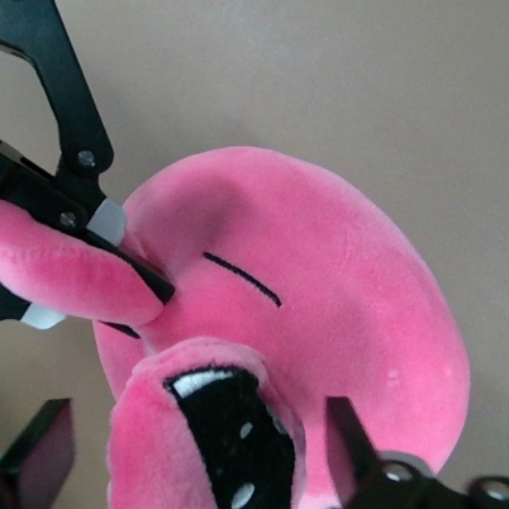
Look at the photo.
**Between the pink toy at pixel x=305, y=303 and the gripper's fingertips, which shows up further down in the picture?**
the gripper's fingertips

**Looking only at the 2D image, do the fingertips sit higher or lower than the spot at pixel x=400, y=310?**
lower

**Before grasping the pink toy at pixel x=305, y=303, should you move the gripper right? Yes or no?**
yes

